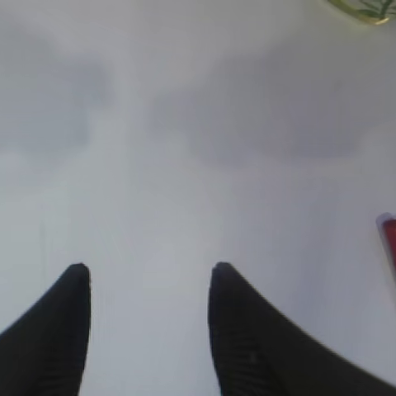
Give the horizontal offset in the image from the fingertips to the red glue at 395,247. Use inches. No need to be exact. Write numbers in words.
Right by six inches.
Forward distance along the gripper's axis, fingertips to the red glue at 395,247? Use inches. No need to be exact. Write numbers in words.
Five inches.
